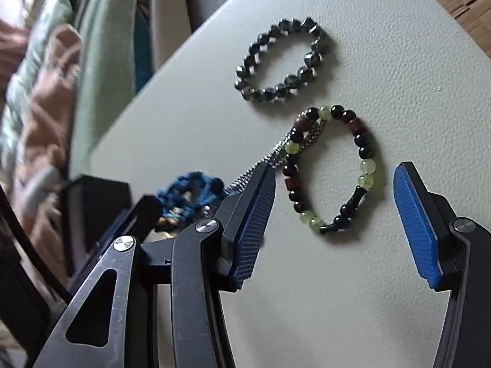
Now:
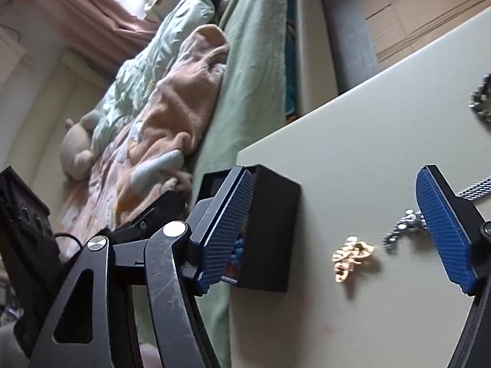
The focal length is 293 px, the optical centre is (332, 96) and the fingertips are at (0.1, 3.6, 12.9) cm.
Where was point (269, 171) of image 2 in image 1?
[93, 179]
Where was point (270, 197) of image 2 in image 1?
[100, 203]
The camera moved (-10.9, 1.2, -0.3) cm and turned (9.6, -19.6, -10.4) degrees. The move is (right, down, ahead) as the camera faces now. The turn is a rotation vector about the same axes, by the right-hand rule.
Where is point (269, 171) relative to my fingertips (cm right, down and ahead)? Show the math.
Match in image 1: (93, 179)
Lens distortion: too large to triangulate
Depth by eye ≈ 26.4 cm
Right of the camera ≈ -5.9 cm
Down from the camera ≈ 7.1 cm
Offset = (right, down, depth) - fingertips = (-5.9, 7.1, 26.4) - (0.1, 3.6, 12.9) = (-6.0, 3.5, 13.5) cm
Would closing now pinch that exact spot? no
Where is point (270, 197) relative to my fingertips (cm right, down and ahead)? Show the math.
Match in image 1: (100, 203)
Lens distortion: too large to triangulate
Depth by eye ≈ 25.4 cm
Right of the camera ≈ -5.7 cm
Down from the camera ≈ 9.3 cm
Offset = (right, down, depth) - fingertips = (-5.7, 9.3, 25.4) - (0.1, 3.6, 12.9) = (-5.8, 5.7, 12.5) cm
Would closing now pinch that exact spot? no
